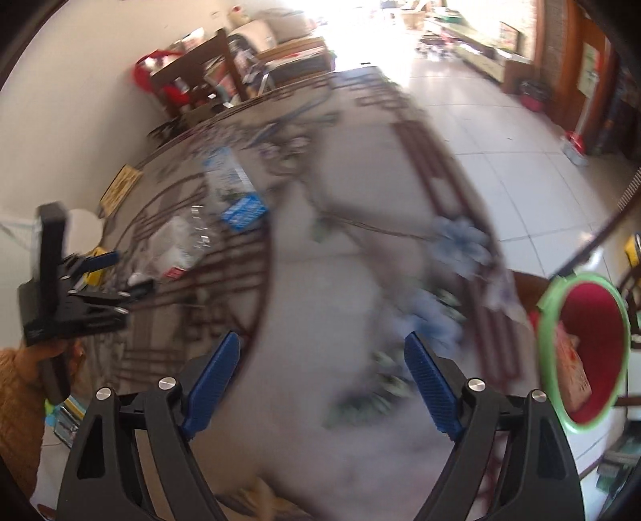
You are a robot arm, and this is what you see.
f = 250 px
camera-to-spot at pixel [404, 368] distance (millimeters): 187
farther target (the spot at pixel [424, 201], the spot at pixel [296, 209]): spot at pixel [296, 209]
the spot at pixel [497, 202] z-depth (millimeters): 982
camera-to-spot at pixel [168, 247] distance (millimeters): 252
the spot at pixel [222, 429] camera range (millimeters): 202
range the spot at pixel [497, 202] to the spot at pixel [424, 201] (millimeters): 1112
